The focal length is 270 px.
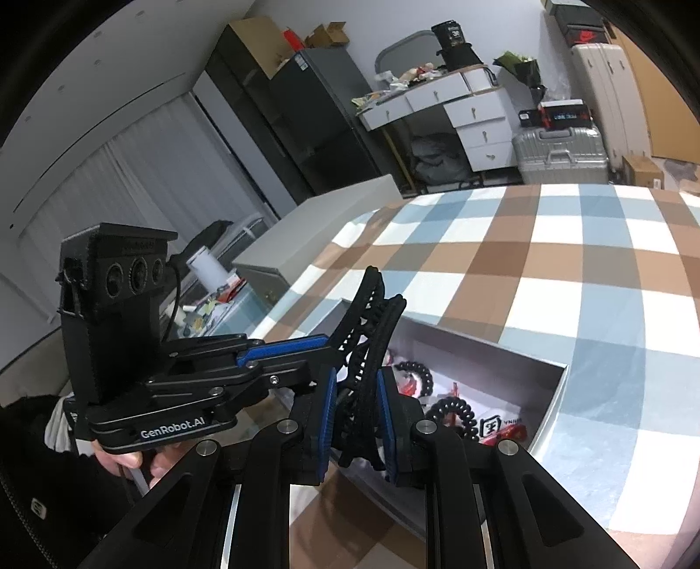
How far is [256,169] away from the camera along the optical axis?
264.7 centimetres

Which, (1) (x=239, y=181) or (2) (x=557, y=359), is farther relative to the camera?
(1) (x=239, y=181)

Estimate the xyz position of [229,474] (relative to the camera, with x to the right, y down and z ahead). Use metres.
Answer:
(-0.037, 0.050, 0.061)

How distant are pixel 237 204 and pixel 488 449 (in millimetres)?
3534

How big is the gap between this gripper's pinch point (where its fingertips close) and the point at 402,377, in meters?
0.08

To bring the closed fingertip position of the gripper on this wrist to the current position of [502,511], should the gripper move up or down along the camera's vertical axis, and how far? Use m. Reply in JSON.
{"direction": "down", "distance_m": 0.017}

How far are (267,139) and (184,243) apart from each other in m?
1.53

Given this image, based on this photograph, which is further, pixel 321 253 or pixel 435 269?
pixel 321 253

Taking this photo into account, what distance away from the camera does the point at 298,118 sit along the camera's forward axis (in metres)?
1.78

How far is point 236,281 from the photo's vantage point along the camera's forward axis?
1028 mm

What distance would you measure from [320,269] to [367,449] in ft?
1.27

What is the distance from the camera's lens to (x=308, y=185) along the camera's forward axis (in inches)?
96.83

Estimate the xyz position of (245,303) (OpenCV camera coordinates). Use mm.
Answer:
(-383, -2, 867)

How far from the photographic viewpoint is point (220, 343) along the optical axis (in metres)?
0.16

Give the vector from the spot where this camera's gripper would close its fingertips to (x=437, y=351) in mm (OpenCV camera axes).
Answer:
(51, -6, 40)

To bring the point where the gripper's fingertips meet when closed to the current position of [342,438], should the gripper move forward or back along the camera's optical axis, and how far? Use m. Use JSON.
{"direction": "back", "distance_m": 0.025}

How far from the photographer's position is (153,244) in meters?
0.13

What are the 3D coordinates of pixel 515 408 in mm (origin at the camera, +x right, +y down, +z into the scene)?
(101, 67, 142)

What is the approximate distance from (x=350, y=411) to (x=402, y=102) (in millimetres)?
1734

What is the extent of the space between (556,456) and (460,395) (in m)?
0.08

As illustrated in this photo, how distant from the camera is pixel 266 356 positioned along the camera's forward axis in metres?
0.14

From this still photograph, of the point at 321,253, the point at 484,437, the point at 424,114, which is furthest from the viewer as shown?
the point at 424,114

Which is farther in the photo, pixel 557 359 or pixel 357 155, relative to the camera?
pixel 357 155

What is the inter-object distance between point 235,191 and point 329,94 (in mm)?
1970

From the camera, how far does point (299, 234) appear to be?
560 millimetres

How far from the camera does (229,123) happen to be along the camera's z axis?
225.4 centimetres

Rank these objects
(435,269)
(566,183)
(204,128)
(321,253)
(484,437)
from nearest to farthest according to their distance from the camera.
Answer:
(484,437) → (435,269) → (321,253) → (566,183) → (204,128)
